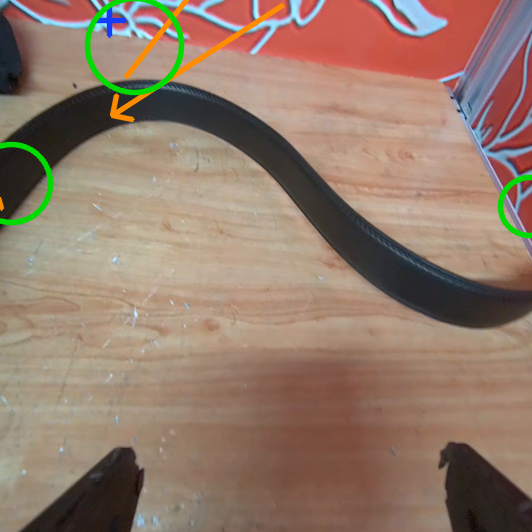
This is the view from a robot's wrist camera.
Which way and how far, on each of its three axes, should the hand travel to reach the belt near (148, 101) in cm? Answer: 12.9 centimeters to the left, then 9.5 centimeters up, then 25.6 centimeters forward
